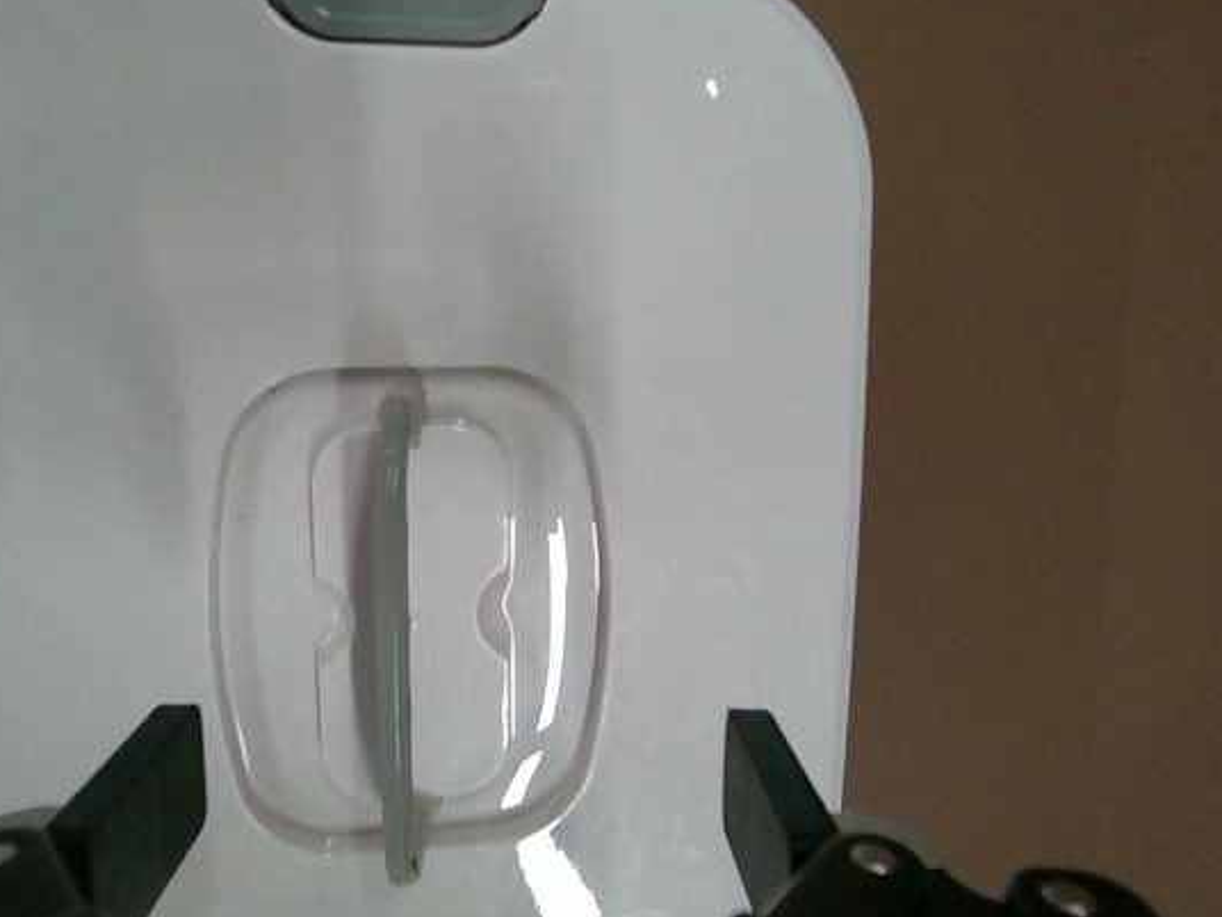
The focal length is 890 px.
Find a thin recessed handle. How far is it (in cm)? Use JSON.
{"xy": [404, 407], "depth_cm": 21.5}
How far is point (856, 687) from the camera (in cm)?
40.8
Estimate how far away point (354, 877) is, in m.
0.232
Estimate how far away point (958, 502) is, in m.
0.403
